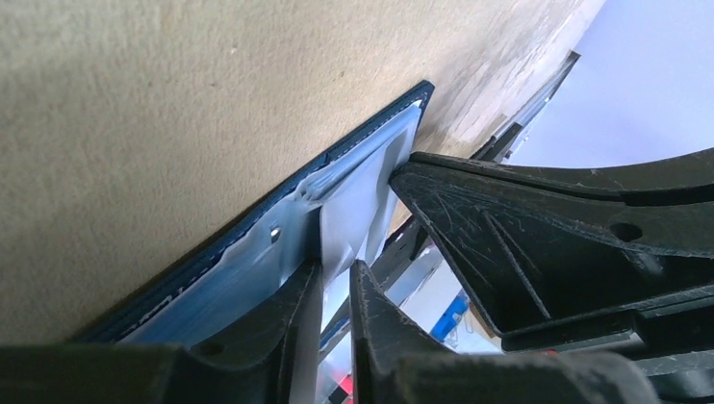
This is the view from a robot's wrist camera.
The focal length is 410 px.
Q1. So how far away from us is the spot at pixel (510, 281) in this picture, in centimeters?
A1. 16.9 cm

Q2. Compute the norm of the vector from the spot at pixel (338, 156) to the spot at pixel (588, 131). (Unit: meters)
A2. 0.606 m

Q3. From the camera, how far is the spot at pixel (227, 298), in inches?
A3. 4.7 in

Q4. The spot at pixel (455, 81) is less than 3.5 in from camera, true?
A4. No

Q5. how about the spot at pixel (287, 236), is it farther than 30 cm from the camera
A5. No

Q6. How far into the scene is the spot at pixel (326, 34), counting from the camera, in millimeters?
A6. 85 mm

